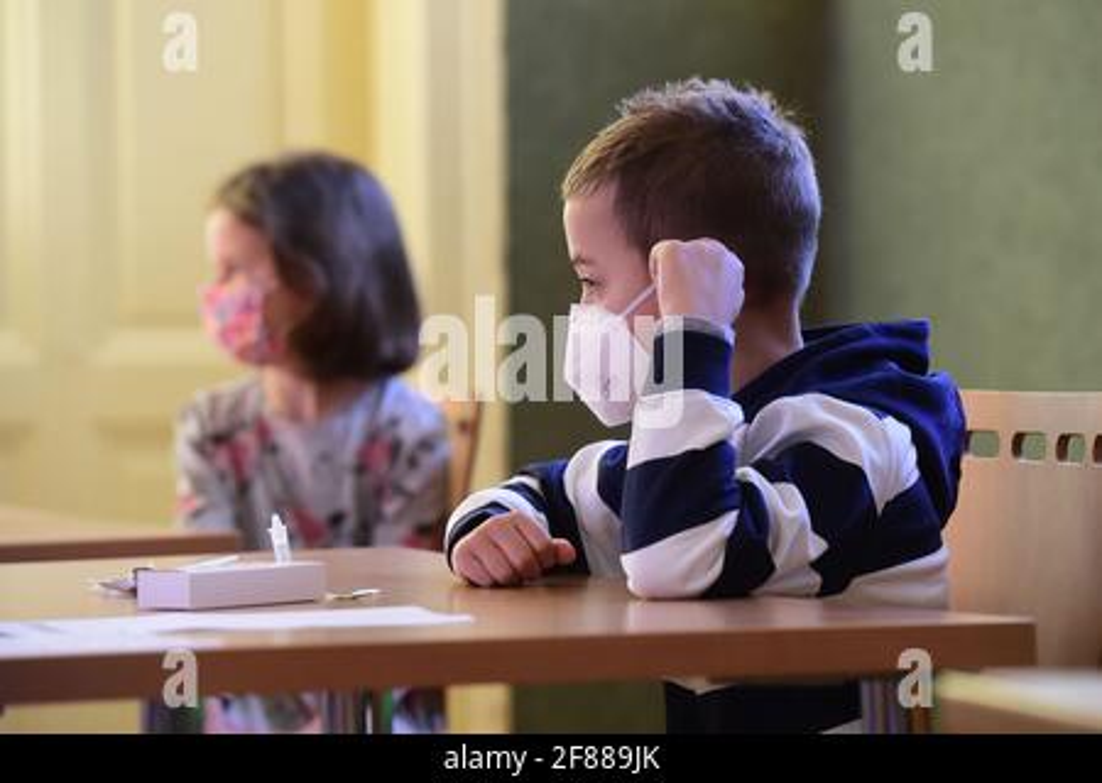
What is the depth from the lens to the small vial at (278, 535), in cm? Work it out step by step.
Edge pixels: (274, 513), (284, 563)
Actual span parallel to the image plane: about 3.1 cm
Span in pixels = sqrt((284 - 274)^2 + (563 - 513)^2) = 51 px
Focal length: about 3310 px
Distance from the camera = focal length * actual span / span in pixels = 3310 * 3.1 / 51 = 201.2 cm
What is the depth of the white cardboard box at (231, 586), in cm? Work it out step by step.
Edge pixels: (135, 592), (326, 578)
Actual span parallel to the image plane: about 11.3 cm
Span in pixels = sqrt((326 - 135)^2 + (592 - 578)^2) = 192 px
Distance from the camera = focal length * actual span / span in pixels = 3310 * 11.3 / 192 = 194.8 cm
